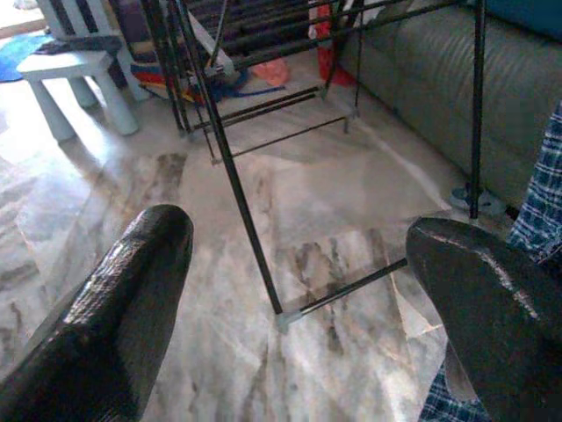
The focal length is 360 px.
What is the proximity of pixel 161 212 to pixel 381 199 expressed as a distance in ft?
3.17

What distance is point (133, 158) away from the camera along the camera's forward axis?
1.15 m

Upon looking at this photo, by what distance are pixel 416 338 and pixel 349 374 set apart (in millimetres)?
168

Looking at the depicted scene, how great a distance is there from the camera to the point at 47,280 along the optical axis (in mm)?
892

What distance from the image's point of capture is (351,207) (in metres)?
0.99

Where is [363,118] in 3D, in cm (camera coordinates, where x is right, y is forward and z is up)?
(27.8, 122.9, 33.1)

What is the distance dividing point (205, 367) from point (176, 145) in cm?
73.6

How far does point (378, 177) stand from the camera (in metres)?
1.06

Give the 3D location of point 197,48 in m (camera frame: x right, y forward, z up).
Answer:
(-0.141, 0.571, 0.268)

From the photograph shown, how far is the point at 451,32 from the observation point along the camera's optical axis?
836 millimetres

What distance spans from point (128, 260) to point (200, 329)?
2.576 ft

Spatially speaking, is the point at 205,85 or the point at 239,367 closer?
the point at 205,85

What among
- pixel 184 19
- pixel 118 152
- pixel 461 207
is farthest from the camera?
pixel 118 152

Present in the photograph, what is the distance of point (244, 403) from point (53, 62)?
1.11 meters

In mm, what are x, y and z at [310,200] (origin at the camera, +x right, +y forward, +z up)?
(75, 1013, 36)

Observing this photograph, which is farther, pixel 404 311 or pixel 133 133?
pixel 133 133

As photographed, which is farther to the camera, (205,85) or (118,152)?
(118,152)

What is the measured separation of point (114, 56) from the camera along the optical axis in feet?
3.76

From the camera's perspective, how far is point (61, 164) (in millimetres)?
1149

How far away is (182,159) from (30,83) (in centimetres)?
50.7

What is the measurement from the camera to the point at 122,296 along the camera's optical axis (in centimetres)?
6.1

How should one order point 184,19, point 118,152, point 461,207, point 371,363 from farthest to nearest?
point 118,152, point 461,207, point 371,363, point 184,19

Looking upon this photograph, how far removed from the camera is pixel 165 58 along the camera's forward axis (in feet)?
3.27
